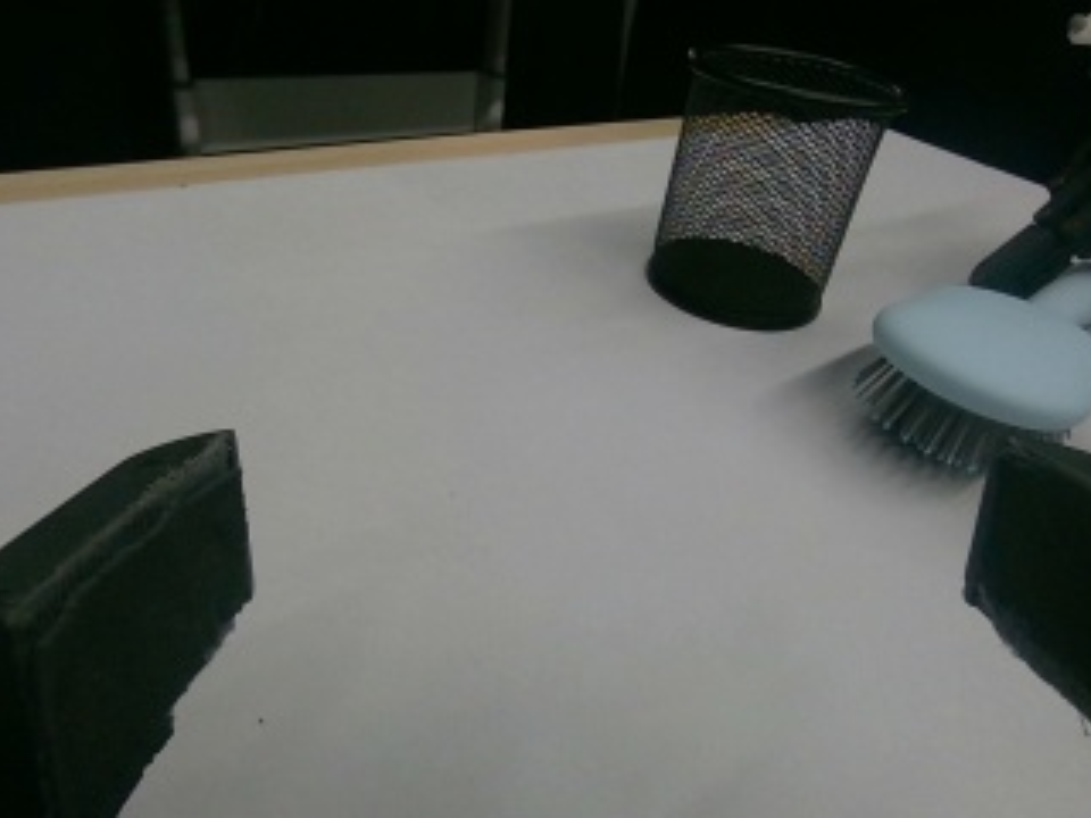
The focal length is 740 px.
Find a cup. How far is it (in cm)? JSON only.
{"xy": [789, 110], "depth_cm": 27.2}
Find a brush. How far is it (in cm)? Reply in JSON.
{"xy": [990, 369], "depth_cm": 23.6}
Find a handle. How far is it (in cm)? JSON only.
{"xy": [1082, 298], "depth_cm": 33.8}
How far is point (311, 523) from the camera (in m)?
0.199
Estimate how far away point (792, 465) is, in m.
0.248
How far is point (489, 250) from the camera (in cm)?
35.3
